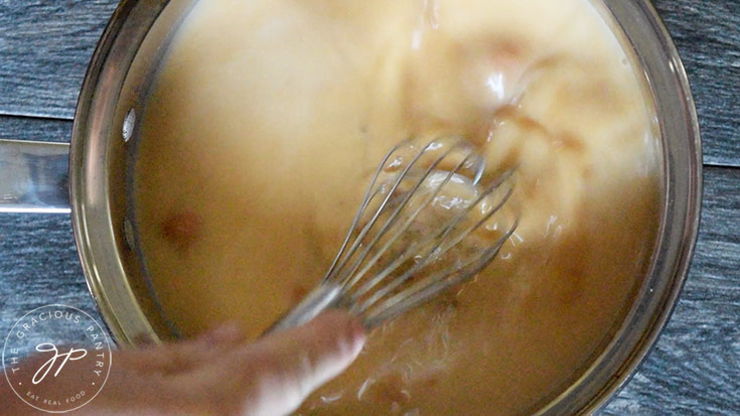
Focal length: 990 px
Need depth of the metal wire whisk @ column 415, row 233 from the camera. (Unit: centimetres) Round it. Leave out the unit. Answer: 43
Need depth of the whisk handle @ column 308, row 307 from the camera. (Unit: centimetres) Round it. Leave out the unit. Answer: 38
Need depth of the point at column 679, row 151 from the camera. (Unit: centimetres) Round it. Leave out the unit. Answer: 37
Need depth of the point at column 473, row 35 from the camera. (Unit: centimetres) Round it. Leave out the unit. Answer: 40
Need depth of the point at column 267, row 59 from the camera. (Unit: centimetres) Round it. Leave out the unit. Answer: 40
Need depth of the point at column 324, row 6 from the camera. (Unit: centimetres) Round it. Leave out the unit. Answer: 40
